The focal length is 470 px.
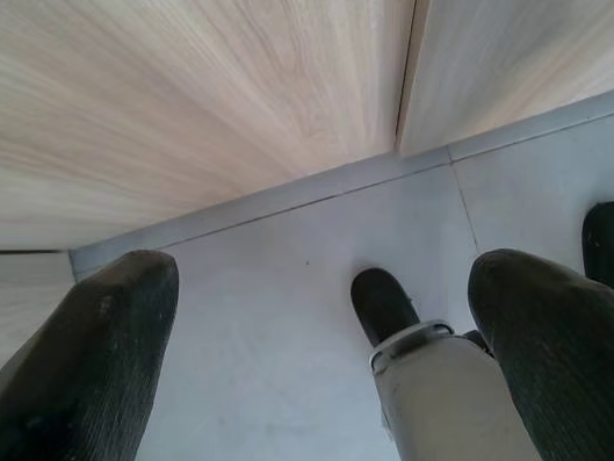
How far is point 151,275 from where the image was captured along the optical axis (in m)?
0.08

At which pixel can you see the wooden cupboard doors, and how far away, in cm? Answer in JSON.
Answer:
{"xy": [209, 76], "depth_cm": 25.5}

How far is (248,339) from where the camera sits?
2.203 ft

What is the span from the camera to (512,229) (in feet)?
2.04

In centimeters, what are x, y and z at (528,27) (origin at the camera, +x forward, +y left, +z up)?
(29.0, -13.5, 12.4)

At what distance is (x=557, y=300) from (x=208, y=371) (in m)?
0.66

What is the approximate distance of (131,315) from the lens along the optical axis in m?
0.07

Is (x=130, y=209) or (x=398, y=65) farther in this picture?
(x=130, y=209)

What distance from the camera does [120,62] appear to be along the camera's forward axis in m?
0.22

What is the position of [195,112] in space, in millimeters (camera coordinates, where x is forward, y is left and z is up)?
(297, 72, 75)

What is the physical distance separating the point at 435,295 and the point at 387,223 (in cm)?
11.6

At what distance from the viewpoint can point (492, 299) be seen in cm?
9.2

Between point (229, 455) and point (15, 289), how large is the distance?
37.3cm

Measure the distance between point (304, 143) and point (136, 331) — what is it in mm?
391

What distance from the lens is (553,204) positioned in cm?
61.8

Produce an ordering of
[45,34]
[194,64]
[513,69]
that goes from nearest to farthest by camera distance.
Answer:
[45,34], [194,64], [513,69]

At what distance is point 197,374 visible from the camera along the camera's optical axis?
682mm
